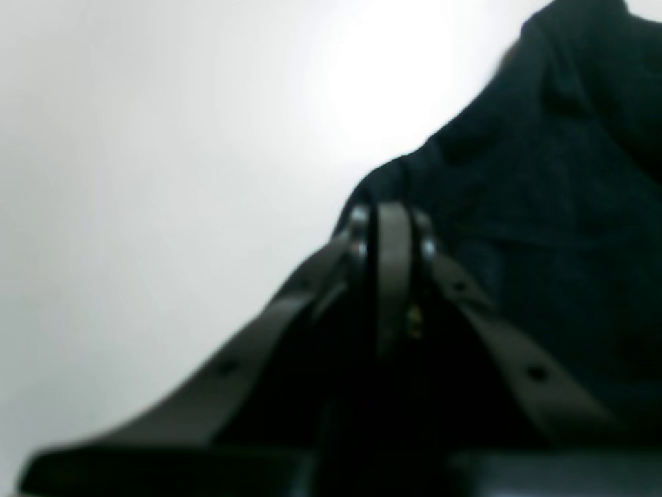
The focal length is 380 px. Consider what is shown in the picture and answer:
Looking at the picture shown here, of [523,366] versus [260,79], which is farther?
[260,79]

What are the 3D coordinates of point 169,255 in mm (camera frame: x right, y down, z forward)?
(-58, 2, 147)

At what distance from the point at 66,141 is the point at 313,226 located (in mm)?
93

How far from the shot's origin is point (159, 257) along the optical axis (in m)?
0.146

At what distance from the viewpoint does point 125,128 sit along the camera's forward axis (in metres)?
0.150

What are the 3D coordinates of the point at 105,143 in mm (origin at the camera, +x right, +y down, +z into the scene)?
(-81, -39, 149)

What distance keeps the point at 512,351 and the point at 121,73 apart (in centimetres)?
16.4

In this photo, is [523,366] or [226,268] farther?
[226,268]

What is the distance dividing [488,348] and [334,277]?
4.1 cm

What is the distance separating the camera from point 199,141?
150mm

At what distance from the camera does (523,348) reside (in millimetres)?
65

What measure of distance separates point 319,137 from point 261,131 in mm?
22

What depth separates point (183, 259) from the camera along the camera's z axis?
146mm

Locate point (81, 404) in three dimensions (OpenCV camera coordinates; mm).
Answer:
(-86, 54, 142)

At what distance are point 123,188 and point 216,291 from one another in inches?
1.99

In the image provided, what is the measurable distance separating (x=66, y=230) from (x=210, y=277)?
5.2 cm

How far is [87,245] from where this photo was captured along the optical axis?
146 mm

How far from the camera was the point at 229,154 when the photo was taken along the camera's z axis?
150 mm

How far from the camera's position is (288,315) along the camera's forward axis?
7.7 cm

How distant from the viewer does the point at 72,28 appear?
0.498 feet
